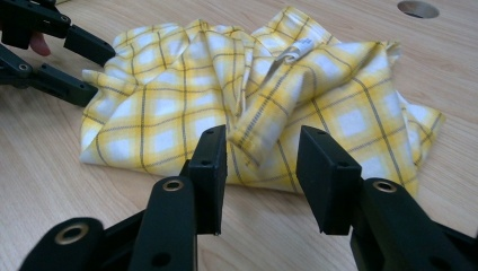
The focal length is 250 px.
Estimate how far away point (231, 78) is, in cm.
15.9
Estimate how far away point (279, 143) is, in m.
0.15
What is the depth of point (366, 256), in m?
0.07
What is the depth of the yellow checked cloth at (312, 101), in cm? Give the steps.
True size ≈ 27.6 cm
Opposite edges: (83, 74), (444, 118)
Apparent size = √((444 - 83)² + (118 - 74)²) = 364 px
Depth = focal length × true size / apparent size = 250 × 27.6 / 364 = 19.0 cm
